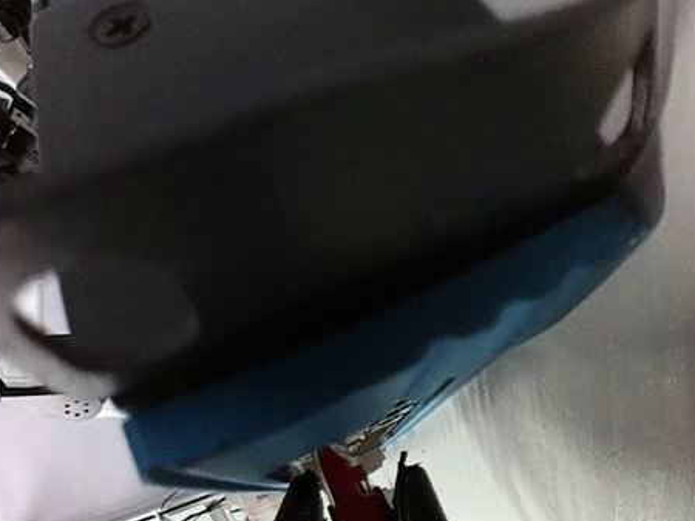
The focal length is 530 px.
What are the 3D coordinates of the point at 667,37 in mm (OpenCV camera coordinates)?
(22, -15, 30)

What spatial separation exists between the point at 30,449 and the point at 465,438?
1.038 m

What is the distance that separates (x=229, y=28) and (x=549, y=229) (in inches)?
1.26

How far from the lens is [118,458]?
0.932 m

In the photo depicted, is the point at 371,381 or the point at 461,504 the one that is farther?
the point at 461,504

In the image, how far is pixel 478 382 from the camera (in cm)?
9.2

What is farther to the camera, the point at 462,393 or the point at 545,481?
the point at 462,393

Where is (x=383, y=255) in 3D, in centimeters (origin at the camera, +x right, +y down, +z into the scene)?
(0.2, 0.0, 3.0)

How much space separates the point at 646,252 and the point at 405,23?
30 mm

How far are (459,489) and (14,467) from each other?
105.3 centimetres

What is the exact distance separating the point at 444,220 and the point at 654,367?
32mm

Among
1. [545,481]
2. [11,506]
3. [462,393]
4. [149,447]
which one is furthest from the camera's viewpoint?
[11,506]

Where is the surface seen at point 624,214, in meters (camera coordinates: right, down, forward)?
(0.022, -0.003, 0.038)

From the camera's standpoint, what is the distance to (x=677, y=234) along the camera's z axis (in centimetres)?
3.7

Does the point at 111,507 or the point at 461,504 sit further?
the point at 111,507

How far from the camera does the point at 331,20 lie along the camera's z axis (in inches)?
1.75

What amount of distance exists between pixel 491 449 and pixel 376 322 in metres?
0.079

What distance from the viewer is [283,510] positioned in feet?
0.266

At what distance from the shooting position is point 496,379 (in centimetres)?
8.4

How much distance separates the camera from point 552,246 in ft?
0.120

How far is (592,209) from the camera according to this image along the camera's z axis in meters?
0.038

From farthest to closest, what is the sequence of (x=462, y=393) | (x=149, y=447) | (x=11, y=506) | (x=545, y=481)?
(x=11, y=506)
(x=462, y=393)
(x=545, y=481)
(x=149, y=447)

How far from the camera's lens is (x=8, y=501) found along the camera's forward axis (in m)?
0.865
